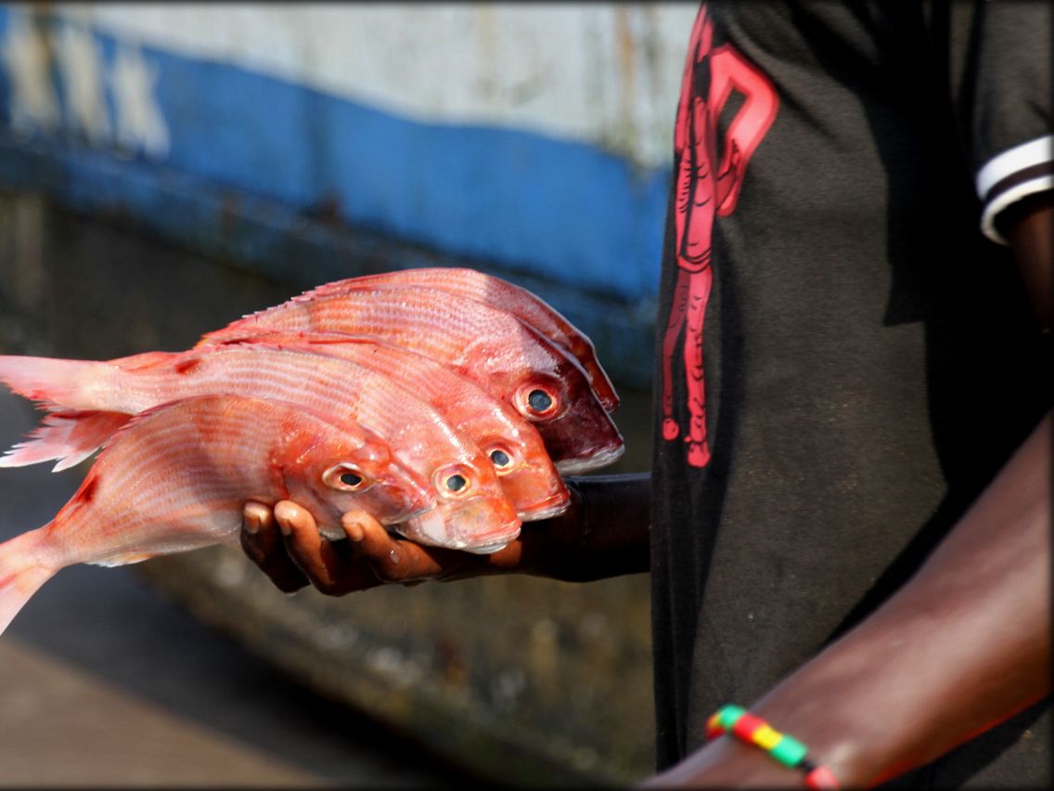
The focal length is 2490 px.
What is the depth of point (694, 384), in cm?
127.2
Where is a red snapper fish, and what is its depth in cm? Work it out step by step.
Position in the image: (371, 355)
Edges: (48, 416), (533, 426)
Apparent size = √((533 − 48)² + (426 − 416)²) = 485 px
True size ≈ 26.9 cm
Depth = focal length × true size ÷ apparent size = 2490 × 26.9 ÷ 485 = 138.1 cm
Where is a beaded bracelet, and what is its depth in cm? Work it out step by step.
Position in the image: (770, 744)
Edges: (715, 712), (838, 784)
Apparent size = √((838 − 715)² + (784 − 712)²) = 143 px
True size ≈ 6.0 cm
Depth = focal length × true size ÷ apparent size = 2490 × 6.0 ÷ 143 = 104.5 cm
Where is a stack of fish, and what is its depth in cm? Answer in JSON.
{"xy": [302, 430], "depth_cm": 137.7}
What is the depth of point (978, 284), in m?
1.178
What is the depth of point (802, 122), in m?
1.194
